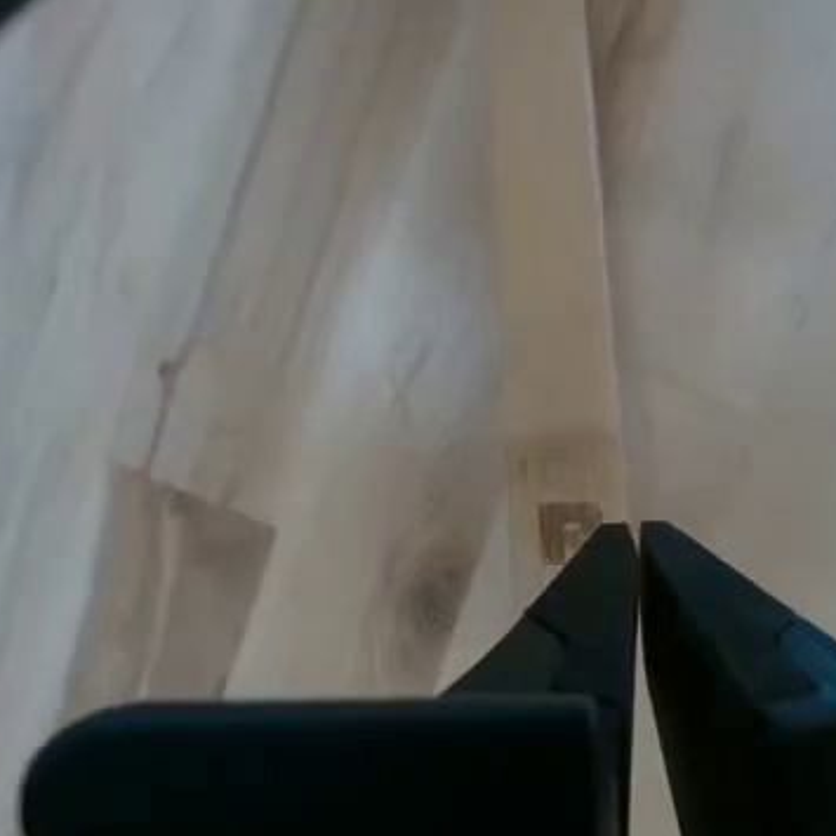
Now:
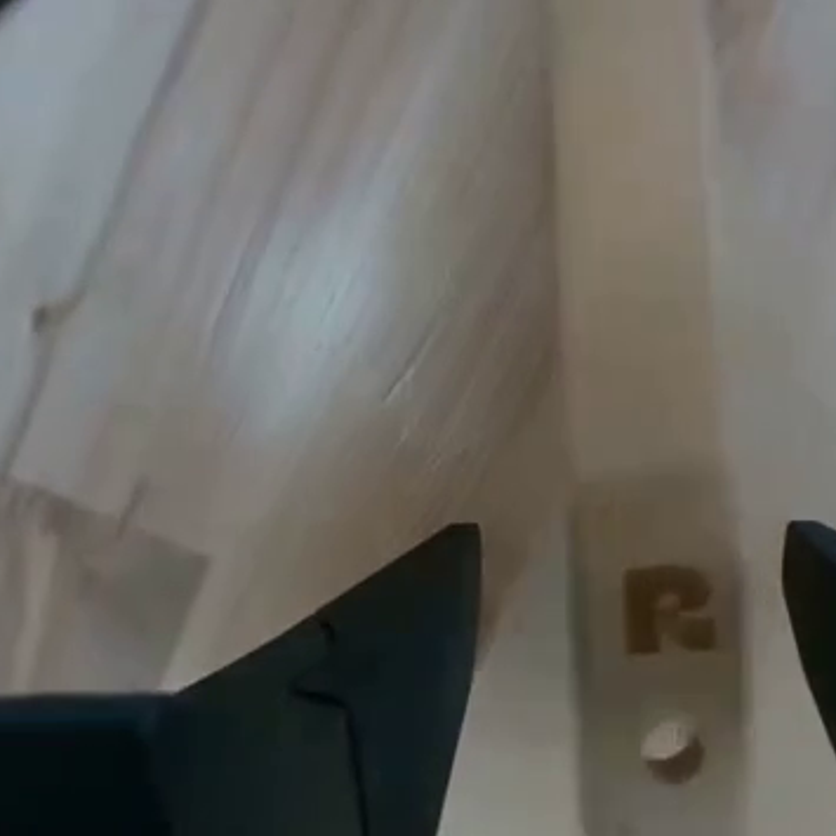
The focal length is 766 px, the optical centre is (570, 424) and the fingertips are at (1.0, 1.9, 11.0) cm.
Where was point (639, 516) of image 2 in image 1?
[548, 467]
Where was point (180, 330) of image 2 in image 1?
[255, 370]
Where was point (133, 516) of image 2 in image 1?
[229, 501]
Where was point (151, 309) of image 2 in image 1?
[234, 356]
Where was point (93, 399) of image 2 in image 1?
[199, 421]
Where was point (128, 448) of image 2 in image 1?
[224, 454]
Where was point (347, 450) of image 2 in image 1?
[369, 447]
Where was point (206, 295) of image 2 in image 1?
[270, 345]
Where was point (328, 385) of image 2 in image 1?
[355, 401]
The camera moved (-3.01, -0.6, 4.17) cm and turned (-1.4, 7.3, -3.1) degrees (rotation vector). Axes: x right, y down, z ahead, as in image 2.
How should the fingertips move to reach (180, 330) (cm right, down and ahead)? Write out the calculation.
In image 1: (255, 370)
Lens distortion: small
With the camera's turn undone = (255, 370) rotated by (1.4, -7.3, 3.1) degrees = (137, 326)
Disparity in x = 137 - 180 = -43 px
Pixels from centre = 137 - 570 = -433 px
Depth = (focal length * move right - pixels from centre * move ahead) / disparity = (766 * (-3.01) - (-433) * 4.17) / (-43) = (-2305.66 - (-1805.61)) / (-43) = -500.05 / (-43) = 11.6 cm
Right of the camera = (x - centre x) * depth / focal length = (180 - 570) * 11.6 / 766 = -5.9 cm
Down from the camera = (y - centre y) * depth / focal length = (330 - 424) * 11.6 / 766 = -1.4 cm
Offset = (right, down, depth) - fingertips = (-5.9, -1.4, 11.6) - (1.0, 1.9, 11.0) = (-6.9, -3.3, 0.6) cm
Is that point where the fingertips would close? no
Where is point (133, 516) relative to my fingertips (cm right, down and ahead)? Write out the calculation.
In image 1: (229, 501)
Lens distortion: small
With the camera's turn undone = (229, 501) rotated by (1.4, -7.3, 3.1) degrees = (102, 464)
Disparity in y = 464 - 516 = -52 px
Pixels from centre = 464 - 424 = 40 px
Depth = (focal length * move down - pixels from centre * move ahead) / disparity = (766 * (-0.6) - 40 * 4.17) / (-52) = (-459.6 - 166.8) / (-52) = -626.4 / (-52) = 12.0 cm
Right of the camera = (x - centre x) * depth / focal length = (133 - 570) * 12.0 / 766 = -6.8 cm
Down from the camera = (y - centre y) * depth / focal length = (516 - 424) * 12.0 / 766 = 1.4 cm
Offset = (right, down, depth) - fingertips = (-6.8, 1.4, 12.0) - (1.0, 1.9, 11.0) = (-7.8, -0.5, 1.0) cm
Is that point where the fingertips would close? no
